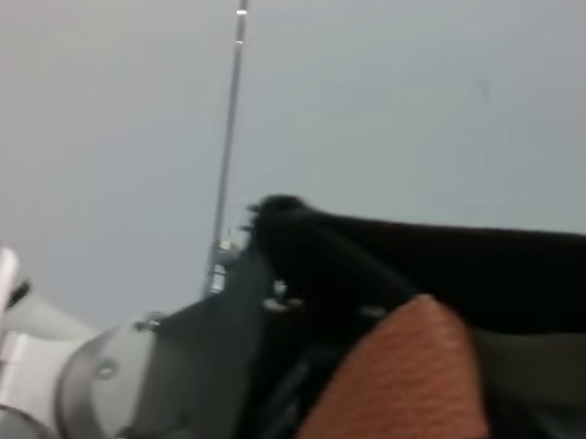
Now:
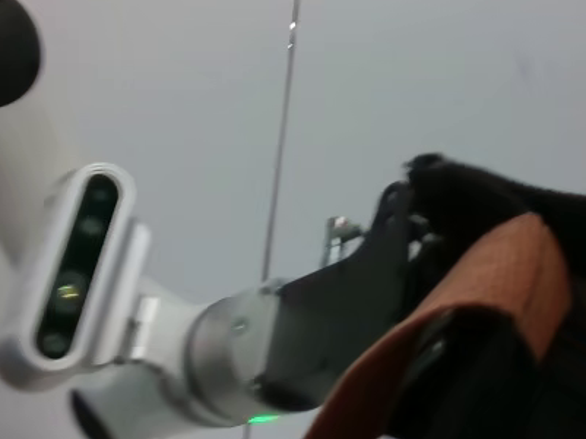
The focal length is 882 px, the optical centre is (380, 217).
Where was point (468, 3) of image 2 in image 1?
[422, 12]
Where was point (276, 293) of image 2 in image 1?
[152, 329]
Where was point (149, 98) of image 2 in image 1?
[83, 112]
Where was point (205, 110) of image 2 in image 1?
[143, 124]
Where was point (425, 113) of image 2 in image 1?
[379, 127]
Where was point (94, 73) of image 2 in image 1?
[22, 86]
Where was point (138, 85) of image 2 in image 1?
[70, 98]
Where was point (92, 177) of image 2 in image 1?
out of view
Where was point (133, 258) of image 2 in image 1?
out of view
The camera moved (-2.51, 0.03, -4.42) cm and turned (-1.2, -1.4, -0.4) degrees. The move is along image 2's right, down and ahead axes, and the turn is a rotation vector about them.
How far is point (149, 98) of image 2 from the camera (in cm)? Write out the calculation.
Match in image 1: (83, 112)
Lens distortion: small
Corrected for the turn = (83, 112) rotated by (1.2, 1.4, 0.4) degrees = (107, 92)
Shift in x = 107 − 149 = -42 px
Pixels from centre = 107 − 380 = -273 px
Depth = (focal length × move right − pixels from centre × move ahead) ÷ shift = (882 × (-2.51) − (-273) × (-4.42)) ÷ (-42) = (-2213.82 − 1206.66) ÷ (-42) = -3420.48 ÷ (-42) = 81.4 cm
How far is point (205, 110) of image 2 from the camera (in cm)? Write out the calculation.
Match in image 1: (143, 124)
Lens distortion: small
Corrected for the turn = (143, 124) rotated by (1.2, 1.4, 0.4) degrees = (166, 104)
Shift in x = 166 − 205 = -39 px
Pixels from centre = 166 − 380 = -214 px
Depth = (focal length × move right − pixels from centre × move ahead) ÷ shift = (882 × (-2.51) − (-214) × (-4.42)) ÷ (-39) = (-2213.82 − 945.88) ÷ (-39) = -3159.7 ÷ (-39) = 81.0 cm
